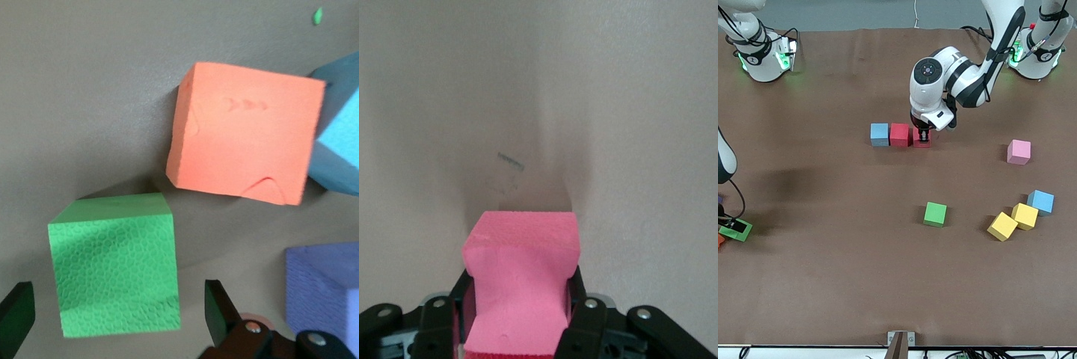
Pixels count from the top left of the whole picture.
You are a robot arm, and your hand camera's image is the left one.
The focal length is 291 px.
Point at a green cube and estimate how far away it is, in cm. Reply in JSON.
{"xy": [116, 273], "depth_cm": 13.9}
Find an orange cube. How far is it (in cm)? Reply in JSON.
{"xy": [243, 134], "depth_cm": 13.7}
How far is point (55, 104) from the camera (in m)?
0.19
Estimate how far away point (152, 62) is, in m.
0.19
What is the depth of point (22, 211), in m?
0.20
